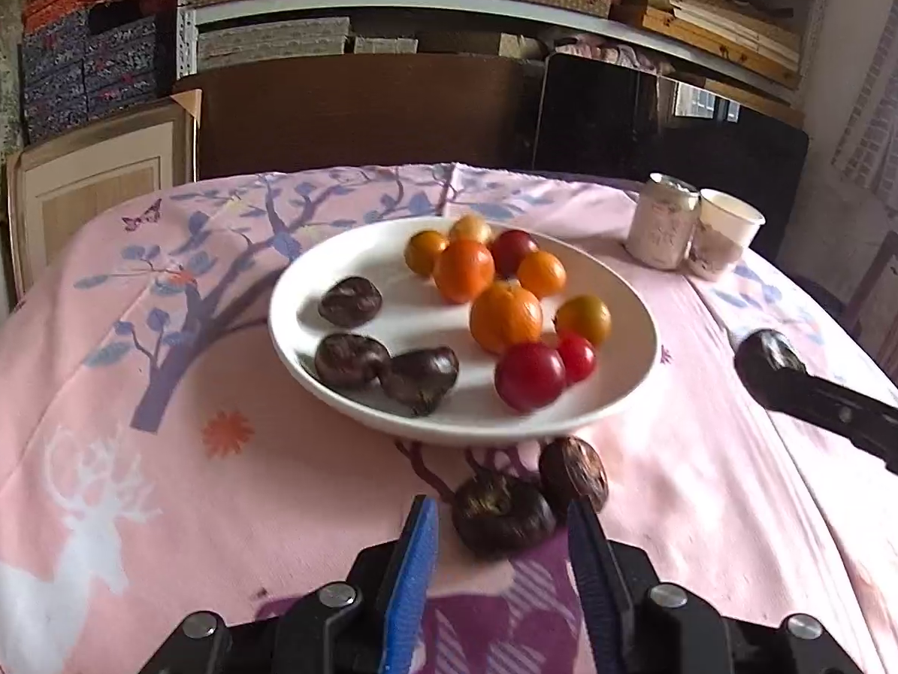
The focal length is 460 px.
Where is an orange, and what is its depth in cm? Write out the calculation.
Position in the image: (505, 315)
Edge pixels: (470, 328), (540, 303)
Size in pixels = √((540 − 470)² + (328 − 303)²) = 74 px
Physical size ≈ 4.6 cm
Distance from the camera = focal length × physical size ÷ size in pixels = 460 × 4.6 ÷ 74 = 28.6 cm
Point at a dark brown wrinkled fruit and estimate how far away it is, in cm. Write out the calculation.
Position in the image: (500, 516)
Edge pixels: (460, 537), (539, 489)
Size in pixels = √((539 − 460)² + (537 − 489)²) = 92 px
Physical size ≈ 4.1 cm
Distance from the camera = focal length × physical size ÷ size in pixels = 460 × 4.1 ÷ 92 = 20.5 cm
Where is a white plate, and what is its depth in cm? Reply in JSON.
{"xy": [413, 319], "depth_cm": 31.2}
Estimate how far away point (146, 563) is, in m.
0.16
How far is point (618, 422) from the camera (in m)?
0.28
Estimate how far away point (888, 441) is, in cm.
11.4
